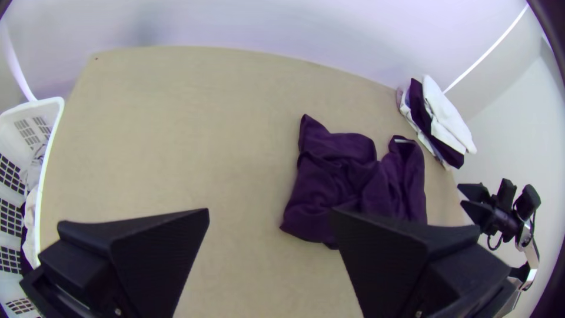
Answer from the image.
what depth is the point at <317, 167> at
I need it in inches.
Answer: 12.2 in.
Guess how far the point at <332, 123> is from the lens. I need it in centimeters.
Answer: 42.5 cm.
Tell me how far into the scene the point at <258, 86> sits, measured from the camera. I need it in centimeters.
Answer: 40.3 cm.
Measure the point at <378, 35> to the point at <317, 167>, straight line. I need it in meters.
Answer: 0.540 m.
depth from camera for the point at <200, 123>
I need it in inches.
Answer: 12.9 in.
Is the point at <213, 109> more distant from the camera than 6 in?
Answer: Yes.
